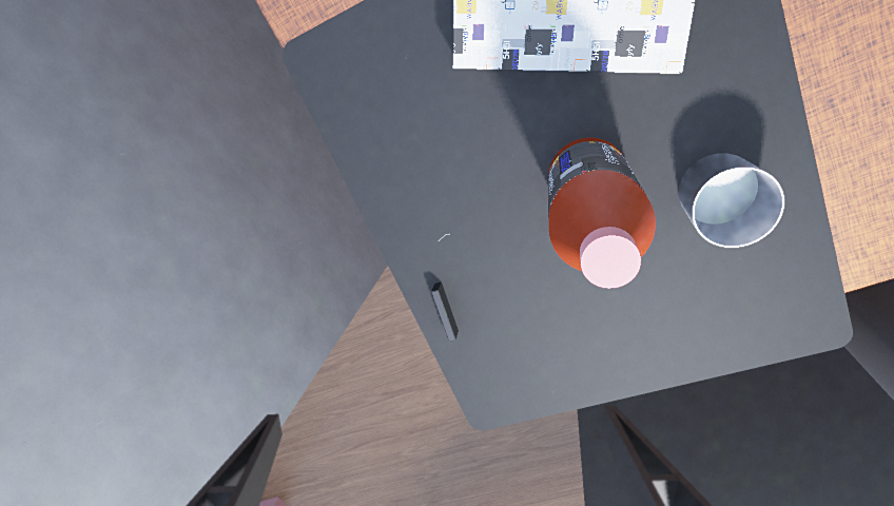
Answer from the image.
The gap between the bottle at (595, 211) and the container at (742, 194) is 0.04 metres.
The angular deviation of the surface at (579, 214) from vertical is 28 deg.
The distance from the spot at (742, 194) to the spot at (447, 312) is 0.26 metres.
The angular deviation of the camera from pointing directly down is 25 deg.
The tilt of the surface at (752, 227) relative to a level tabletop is 89 deg.
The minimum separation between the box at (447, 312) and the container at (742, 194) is 0.21 metres.
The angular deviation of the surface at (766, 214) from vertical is 1 deg.
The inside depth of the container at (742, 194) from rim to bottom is 0.04 metres.
